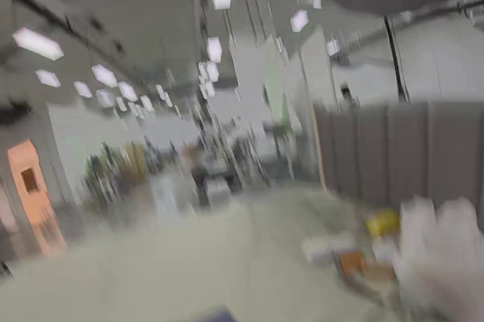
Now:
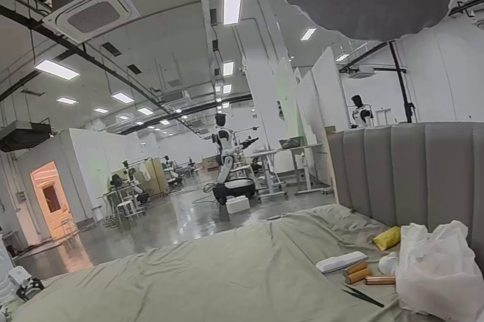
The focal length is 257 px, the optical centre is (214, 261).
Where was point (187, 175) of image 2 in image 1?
[167, 160]
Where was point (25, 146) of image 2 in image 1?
[3, 124]
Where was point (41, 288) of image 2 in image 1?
[8, 274]
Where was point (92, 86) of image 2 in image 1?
[74, 63]
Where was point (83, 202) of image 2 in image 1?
[60, 184]
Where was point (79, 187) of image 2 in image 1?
[57, 169]
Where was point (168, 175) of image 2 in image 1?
[149, 159]
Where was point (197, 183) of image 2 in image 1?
[177, 167]
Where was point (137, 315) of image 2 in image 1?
[103, 304]
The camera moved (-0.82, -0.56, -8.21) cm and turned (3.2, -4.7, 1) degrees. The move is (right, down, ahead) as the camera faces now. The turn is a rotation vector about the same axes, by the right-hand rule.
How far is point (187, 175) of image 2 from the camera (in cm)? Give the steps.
In image 1: (167, 160)
Lens distortion: too large to triangulate
Depth by eye ≈ 708.8 cm
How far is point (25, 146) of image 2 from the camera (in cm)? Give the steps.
In image 1: (3, 124)
Lens distortion: too large to triangulate
Depth by eye ≈ 571.0 cm
